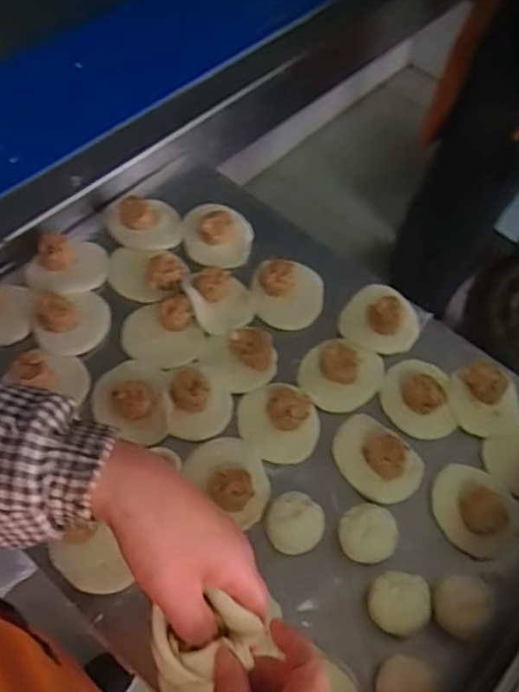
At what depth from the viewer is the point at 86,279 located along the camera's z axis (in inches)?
27.82

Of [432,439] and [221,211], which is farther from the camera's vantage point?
[221,211]

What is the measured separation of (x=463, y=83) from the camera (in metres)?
1.12

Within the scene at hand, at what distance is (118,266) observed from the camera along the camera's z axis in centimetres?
72.5

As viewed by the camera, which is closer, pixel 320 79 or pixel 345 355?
pixel 345 355

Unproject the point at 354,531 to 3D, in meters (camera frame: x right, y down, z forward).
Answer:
(0.086, 0.170, 0.542)

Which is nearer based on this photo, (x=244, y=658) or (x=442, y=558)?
(x=244, y=658)

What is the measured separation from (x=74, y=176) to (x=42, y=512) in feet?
1.83

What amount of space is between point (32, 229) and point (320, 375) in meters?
0.38

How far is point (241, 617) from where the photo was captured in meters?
0.32

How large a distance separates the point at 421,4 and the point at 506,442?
0.88 m

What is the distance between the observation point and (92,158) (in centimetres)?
77.6

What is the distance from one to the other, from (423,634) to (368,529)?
0.12m

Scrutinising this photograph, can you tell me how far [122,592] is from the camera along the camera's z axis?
20.75 inches

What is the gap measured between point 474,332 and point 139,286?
0.51 metres

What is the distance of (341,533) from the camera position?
55.0cm

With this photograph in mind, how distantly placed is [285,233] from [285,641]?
557 millimetres

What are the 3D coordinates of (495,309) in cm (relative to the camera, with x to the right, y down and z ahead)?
(35.0, -5.3, 90.6)

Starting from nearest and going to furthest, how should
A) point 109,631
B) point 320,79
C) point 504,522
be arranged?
1. point 109,631
2. point 504,522
3. point 320,79

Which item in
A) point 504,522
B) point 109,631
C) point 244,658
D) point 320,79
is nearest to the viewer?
point 244,658

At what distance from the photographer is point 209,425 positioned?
624mm

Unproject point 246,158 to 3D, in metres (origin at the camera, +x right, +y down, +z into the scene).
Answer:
(-0.042, -0.569, 1.878)

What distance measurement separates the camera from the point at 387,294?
2.269ft
